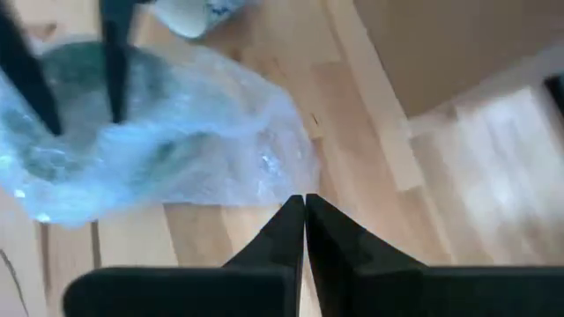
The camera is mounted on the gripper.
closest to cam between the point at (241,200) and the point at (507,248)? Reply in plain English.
The point at (241,200) is in front.

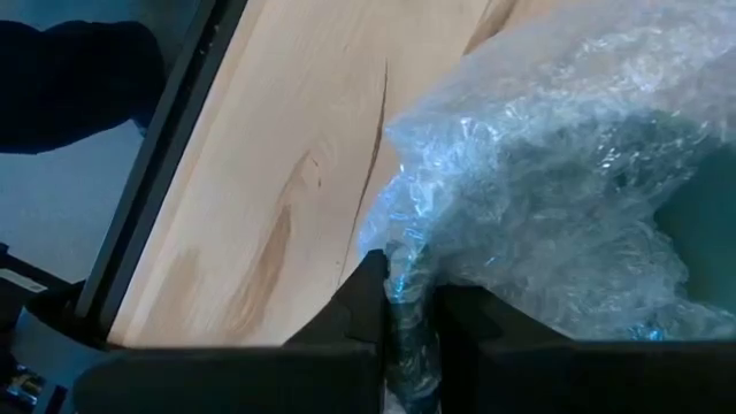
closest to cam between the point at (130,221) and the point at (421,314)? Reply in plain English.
The point at (421,314) is in front.

